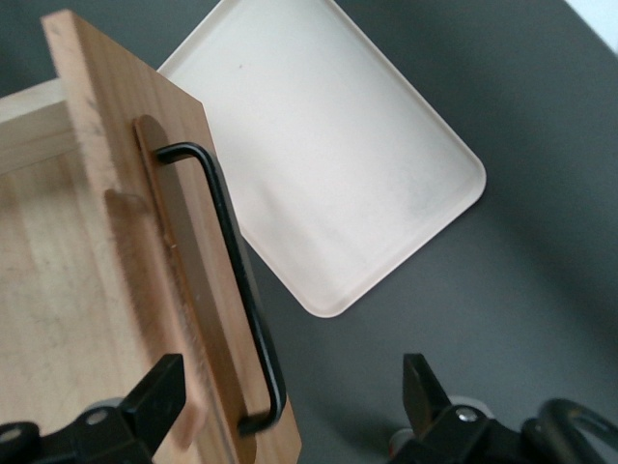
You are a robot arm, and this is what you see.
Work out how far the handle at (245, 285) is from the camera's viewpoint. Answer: 190 mm
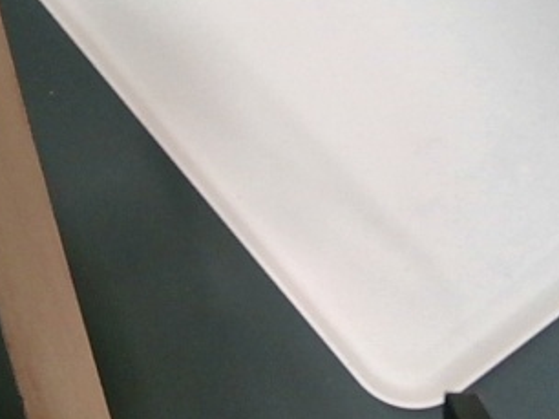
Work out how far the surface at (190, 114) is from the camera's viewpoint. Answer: 381 mm
